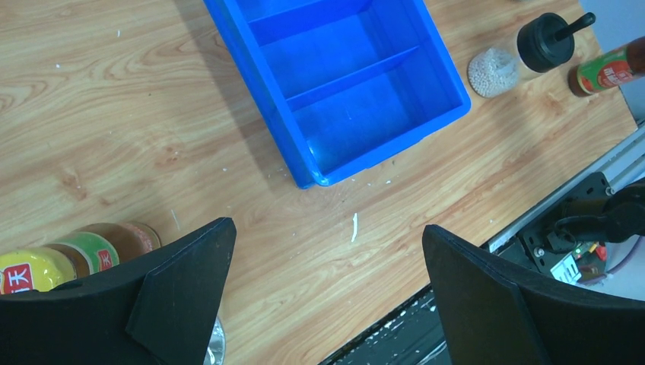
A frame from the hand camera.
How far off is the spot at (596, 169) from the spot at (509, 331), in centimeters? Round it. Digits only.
60
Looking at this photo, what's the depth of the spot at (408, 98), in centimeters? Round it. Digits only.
42
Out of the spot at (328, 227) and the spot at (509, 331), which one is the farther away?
spot at (328, 227)
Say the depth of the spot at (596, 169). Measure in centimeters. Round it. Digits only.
53
